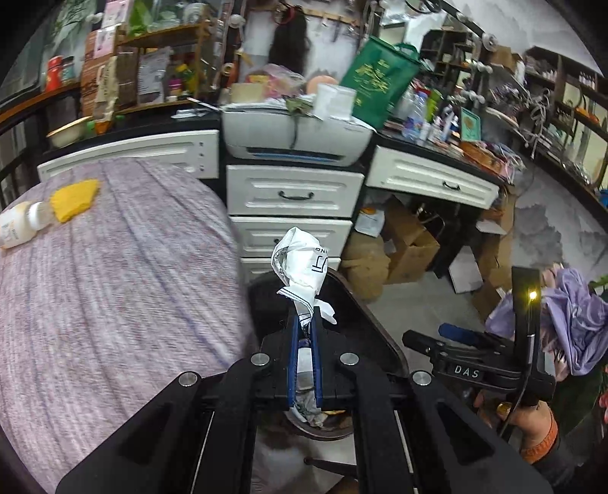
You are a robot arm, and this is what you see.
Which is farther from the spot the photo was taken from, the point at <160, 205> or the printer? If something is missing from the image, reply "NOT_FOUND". the printer
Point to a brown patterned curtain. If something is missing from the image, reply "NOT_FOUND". NOT_FOUND
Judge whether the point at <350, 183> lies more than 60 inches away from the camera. no
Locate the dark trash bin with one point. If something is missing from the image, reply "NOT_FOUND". <351, 317>
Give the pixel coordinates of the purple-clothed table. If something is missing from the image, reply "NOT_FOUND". <114, 285>
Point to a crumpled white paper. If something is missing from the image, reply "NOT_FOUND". <302, 262>
